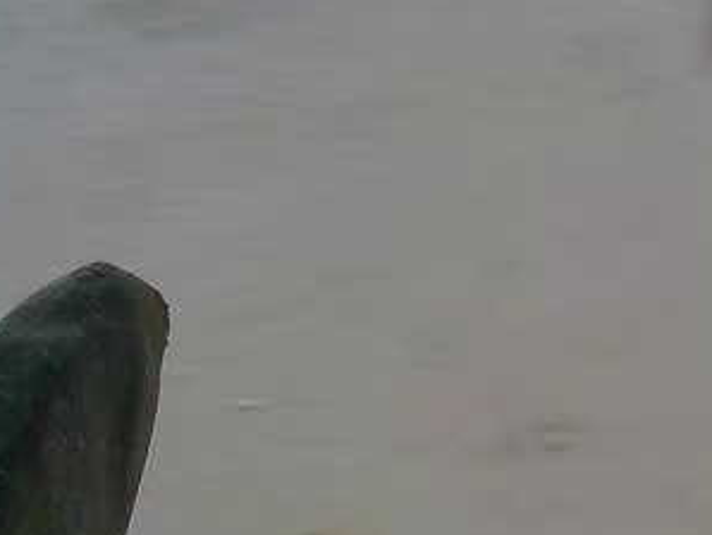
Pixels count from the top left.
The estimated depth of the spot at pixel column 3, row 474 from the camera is 6.6 cm.
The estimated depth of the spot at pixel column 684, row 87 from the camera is 20.0 cm.
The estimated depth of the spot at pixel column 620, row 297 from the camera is 23.2 cm.
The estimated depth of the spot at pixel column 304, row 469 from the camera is 26.4 cm.
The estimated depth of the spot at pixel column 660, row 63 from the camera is 19.7 cm.
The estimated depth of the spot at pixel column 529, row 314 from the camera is 23.4 cm.
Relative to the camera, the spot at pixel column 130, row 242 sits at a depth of 21.9 cm.
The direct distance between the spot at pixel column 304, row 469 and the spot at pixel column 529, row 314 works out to 7.6 cm.
